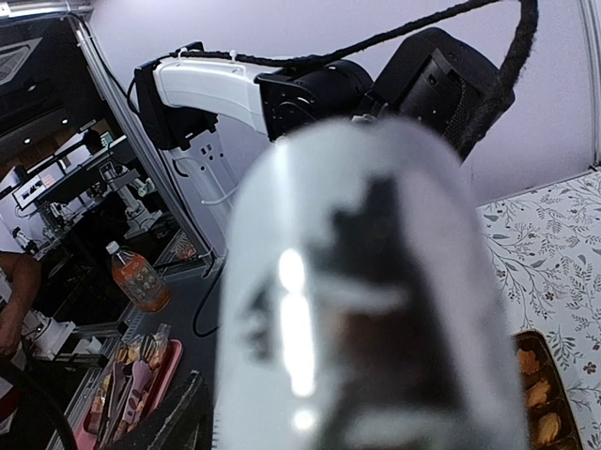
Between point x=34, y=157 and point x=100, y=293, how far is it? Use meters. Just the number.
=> 2.136
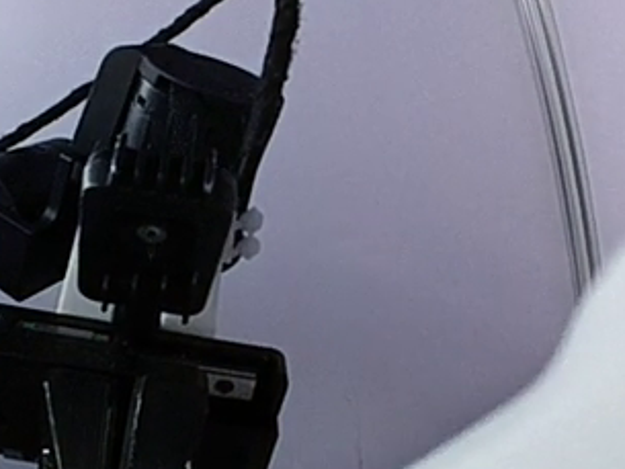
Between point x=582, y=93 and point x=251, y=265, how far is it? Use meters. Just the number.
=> 0.448
